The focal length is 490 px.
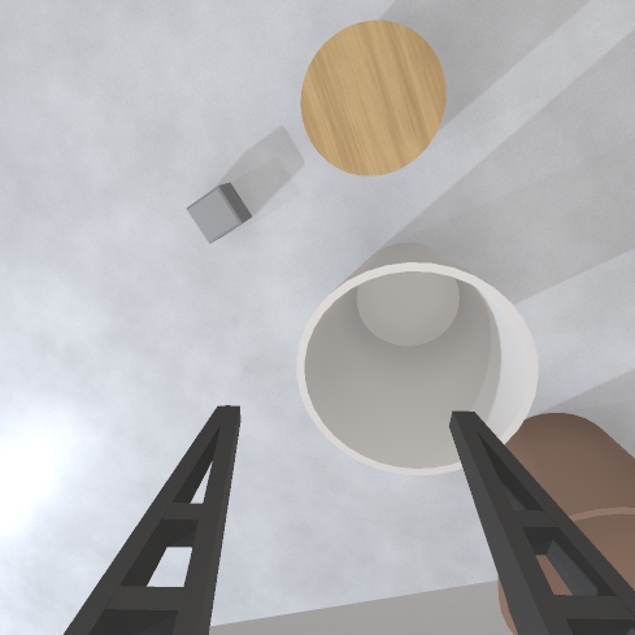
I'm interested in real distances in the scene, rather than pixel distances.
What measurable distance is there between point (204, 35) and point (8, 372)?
0.243 metres

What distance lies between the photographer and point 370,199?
245 millimetres

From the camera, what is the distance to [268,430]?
30.2 cm

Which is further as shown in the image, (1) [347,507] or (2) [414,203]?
(1) [347,507]

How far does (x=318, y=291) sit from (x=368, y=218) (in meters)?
0.047

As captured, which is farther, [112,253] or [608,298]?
[112,253]

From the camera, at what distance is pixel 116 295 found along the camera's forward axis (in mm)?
285

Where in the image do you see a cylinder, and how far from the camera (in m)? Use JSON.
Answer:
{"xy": [373, 98], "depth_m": 0.181}

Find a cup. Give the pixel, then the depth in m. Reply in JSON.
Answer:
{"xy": [414, 360], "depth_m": 0.252}

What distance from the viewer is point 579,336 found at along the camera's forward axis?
0.253m

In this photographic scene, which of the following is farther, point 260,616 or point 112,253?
point 260,616

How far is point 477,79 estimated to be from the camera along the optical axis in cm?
22.0

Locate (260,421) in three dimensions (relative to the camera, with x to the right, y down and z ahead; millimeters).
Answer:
(-35, 63, 300)

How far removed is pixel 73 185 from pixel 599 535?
337 mm

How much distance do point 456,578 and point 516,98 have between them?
281mm

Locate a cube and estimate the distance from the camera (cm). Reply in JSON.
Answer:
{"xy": [218, 212], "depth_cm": 23.7}

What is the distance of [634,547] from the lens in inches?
9.71

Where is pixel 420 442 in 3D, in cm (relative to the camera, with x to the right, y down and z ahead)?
(4.1, 5.0, 20.0)

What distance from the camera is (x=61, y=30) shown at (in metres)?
0.238

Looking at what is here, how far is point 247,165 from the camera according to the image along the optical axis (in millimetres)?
248
